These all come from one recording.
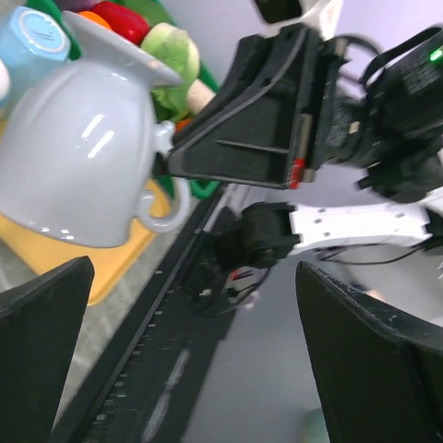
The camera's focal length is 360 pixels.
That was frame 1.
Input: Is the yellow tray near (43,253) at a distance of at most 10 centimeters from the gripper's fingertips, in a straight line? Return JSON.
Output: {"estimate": false}
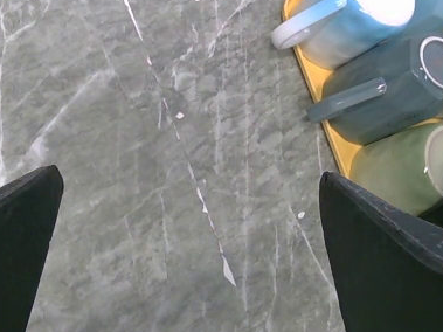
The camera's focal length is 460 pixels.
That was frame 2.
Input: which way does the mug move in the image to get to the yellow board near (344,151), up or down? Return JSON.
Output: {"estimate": "down"}
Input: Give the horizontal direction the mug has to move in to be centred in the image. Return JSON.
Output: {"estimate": "left"}
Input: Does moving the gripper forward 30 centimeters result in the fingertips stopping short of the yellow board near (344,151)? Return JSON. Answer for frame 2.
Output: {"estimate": false}
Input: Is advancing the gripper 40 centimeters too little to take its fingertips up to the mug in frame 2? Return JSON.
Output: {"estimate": false}
